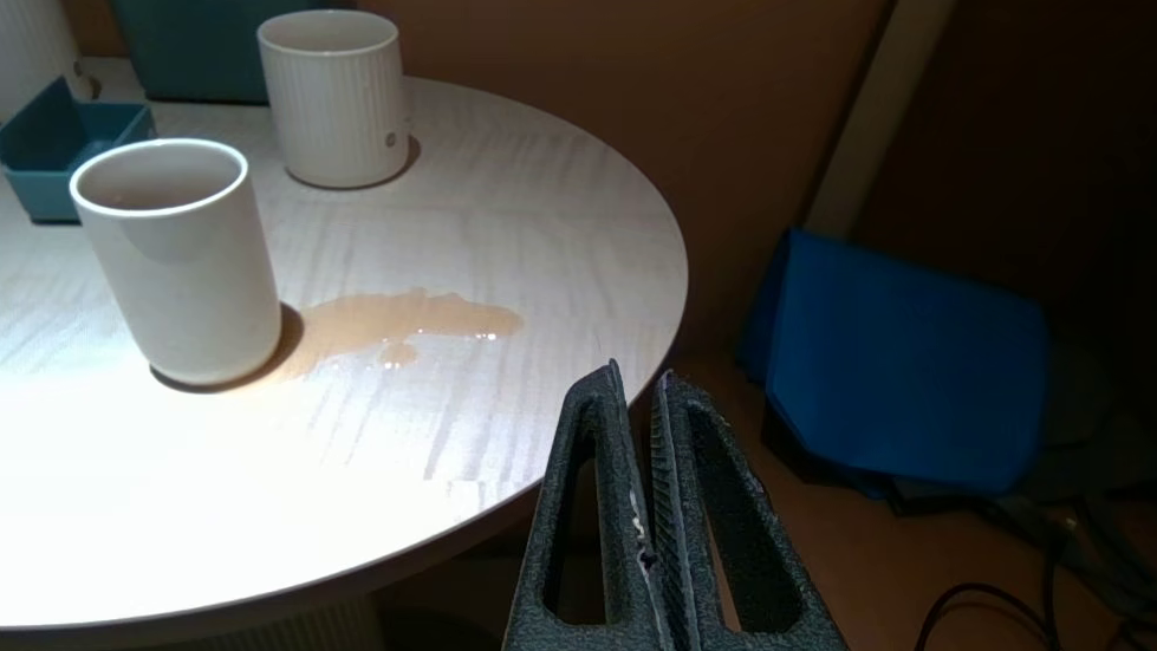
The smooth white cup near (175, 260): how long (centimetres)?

I'd guess 11.6 cm.

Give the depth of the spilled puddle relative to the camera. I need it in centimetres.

Depth: 42.8 cm.

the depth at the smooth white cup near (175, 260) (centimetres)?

I'd estimate 32.0 cm.

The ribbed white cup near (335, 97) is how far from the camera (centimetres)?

It's roughly 49.3 cm from the lens.

